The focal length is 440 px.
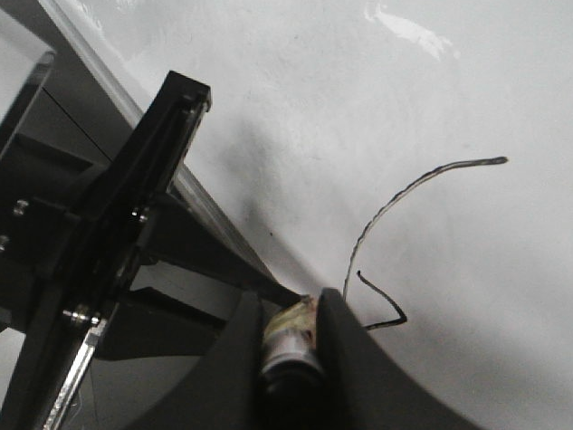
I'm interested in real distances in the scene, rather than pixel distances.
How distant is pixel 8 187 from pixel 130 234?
0.042 metres

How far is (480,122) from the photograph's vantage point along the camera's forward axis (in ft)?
0.573

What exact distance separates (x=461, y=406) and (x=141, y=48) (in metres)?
0.350

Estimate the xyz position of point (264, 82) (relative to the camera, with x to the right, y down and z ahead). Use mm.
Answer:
(-13, -78, 259)

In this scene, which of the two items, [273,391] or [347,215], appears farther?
[347,215]

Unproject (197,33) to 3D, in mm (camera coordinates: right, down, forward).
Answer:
(-61, -125, 307)

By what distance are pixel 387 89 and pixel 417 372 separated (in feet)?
0.436

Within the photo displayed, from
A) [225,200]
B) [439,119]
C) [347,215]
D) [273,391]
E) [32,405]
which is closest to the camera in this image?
[273,391]

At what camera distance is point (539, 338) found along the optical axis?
17.1cm

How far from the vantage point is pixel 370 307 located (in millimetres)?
225

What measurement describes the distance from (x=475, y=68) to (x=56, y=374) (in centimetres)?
18.9

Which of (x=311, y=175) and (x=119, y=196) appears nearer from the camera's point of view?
(x=119, y=196)

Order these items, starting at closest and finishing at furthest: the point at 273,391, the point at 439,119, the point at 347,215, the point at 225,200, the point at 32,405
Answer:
the point at 273,391, the point at 32,405, the point at 439,119, the point at 347,215, the point at 225,200

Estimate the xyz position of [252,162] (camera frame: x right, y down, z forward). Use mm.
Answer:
(-22, -33, 278)

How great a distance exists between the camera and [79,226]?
144 mm

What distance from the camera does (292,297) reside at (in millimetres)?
165

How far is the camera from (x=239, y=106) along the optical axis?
280 millimetres

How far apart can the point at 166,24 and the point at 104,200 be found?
242 millimetres

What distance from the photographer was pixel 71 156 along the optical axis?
0.155 metres

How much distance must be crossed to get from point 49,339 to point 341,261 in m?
0.139

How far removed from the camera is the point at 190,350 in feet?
0.589

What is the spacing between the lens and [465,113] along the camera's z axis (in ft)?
0.585

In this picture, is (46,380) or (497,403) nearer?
(46,380)
